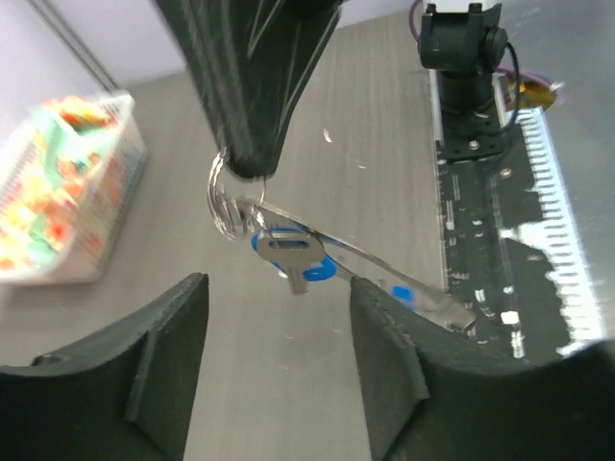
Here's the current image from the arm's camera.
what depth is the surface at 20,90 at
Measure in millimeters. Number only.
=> 768
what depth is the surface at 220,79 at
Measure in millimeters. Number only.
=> 121
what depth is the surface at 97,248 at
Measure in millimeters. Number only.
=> 614
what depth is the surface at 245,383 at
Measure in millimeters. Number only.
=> 462
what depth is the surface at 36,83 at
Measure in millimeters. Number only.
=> 805
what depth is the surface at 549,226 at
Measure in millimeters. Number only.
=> 450
